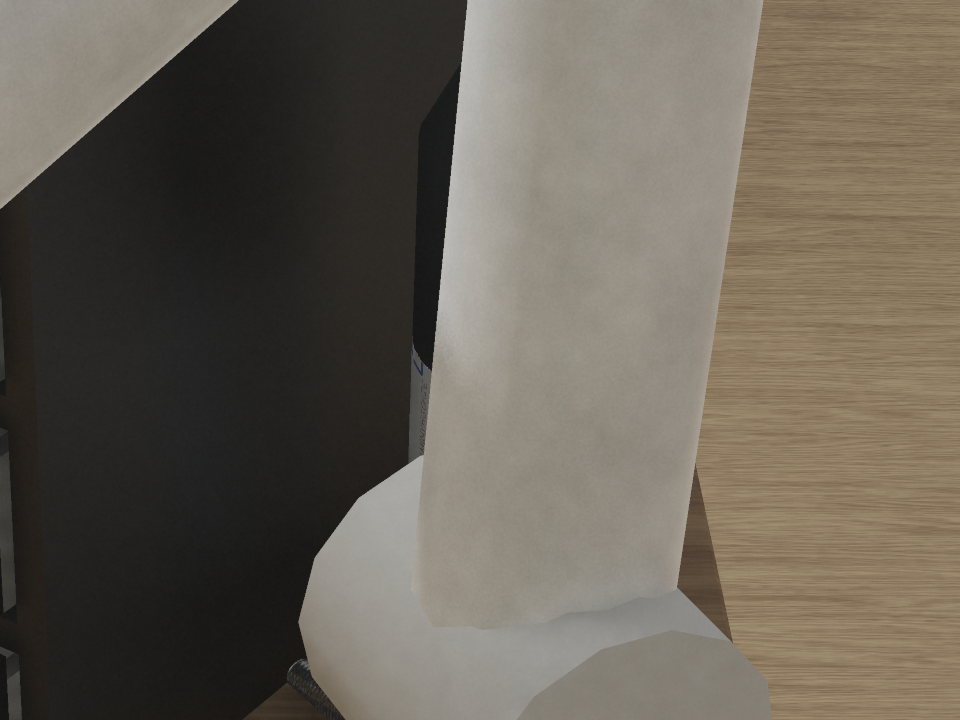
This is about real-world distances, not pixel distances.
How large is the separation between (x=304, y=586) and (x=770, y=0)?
2.54 meters

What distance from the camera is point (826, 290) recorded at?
2.91 m

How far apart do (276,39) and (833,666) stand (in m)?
1.49

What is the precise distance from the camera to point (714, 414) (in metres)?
2.70

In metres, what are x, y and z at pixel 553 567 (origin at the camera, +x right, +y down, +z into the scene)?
(0.019, 0.054, 0.769)

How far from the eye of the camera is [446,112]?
0.96 m

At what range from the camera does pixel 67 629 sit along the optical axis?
963mm

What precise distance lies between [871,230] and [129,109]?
2.19 meters

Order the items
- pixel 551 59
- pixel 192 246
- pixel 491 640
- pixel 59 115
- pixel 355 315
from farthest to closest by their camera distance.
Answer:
pixel 355 315 → pixel 192 246 → pixel 491 640 → pixel 551 59 → pixel 59 115

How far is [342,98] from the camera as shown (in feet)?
3.31

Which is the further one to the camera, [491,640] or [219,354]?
[219,354]

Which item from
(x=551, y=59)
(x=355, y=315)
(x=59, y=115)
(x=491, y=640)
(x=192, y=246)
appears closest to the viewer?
(x=59, y=115)

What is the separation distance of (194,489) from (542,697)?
0.27 meters

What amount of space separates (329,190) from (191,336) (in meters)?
0.08

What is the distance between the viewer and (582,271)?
2.389 ft

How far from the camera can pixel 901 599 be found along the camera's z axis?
8.039 feet

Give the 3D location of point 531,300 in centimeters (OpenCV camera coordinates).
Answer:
(1.3, -1.5, 73.5)

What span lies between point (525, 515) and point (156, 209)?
0.22 metres

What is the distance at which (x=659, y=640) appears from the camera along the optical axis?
0.77 m

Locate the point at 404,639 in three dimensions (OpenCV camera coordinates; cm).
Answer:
(-2.1, 7.6, 80.2)

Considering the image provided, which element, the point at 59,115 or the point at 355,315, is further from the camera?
the point at 355,315

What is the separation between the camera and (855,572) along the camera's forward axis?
2.48 m

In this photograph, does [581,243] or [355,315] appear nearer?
[581,243]
